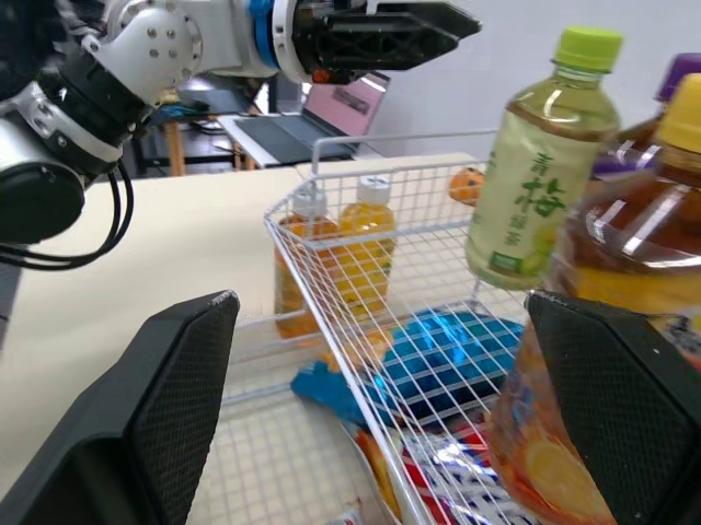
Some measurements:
Say whether the point at 596,454 sits closer to the lens than the point at 69,186 does.
Yep.
how much behind the point at 624,387 is the point at 435,352
24.6 centimetres.
The point at 130,108 — depth?
28.4 centimetres.
Give me the depth of the point at 279,342.
44.6 centimetres.
The point at 62,71 closer than 15 centimetres to the lens?
Nope.
